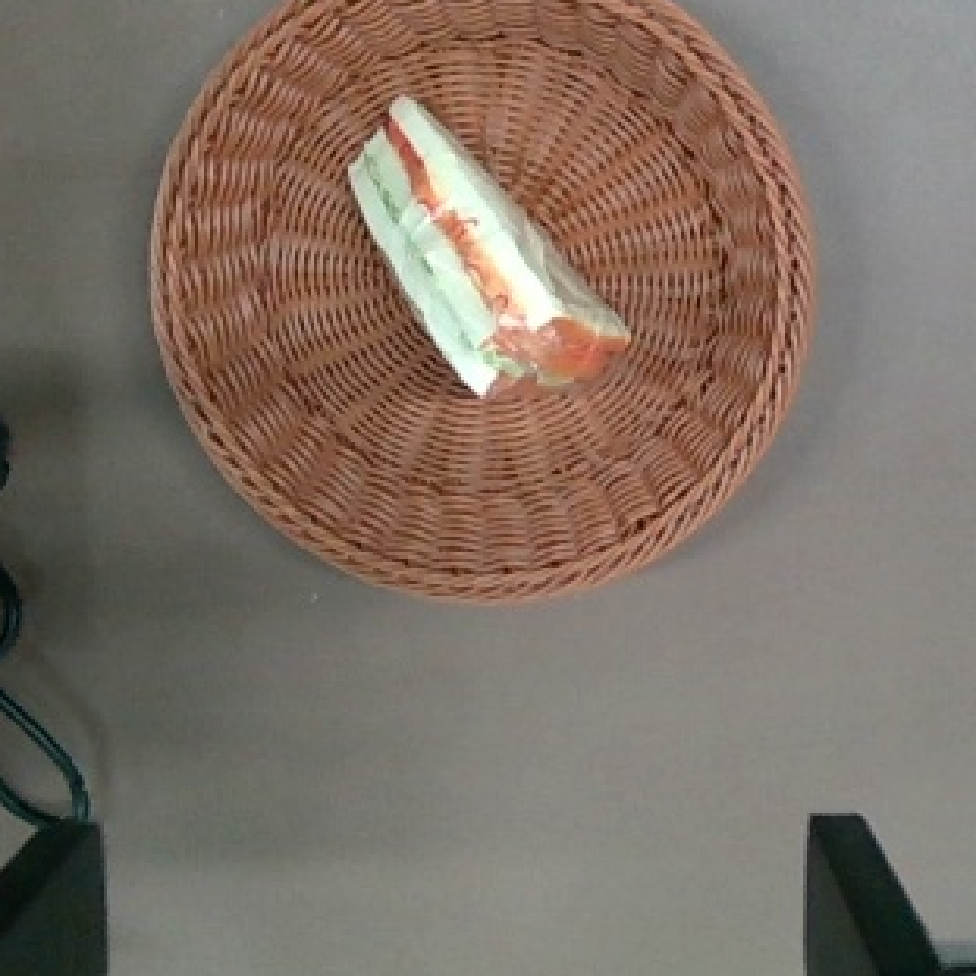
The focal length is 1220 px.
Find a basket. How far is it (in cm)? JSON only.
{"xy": [284, 412], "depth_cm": 57.9}
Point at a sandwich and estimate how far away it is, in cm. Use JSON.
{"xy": [484, 249], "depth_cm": 48.7}
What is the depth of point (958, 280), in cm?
59.3
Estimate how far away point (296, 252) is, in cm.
57.6
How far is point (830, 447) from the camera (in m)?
0.61
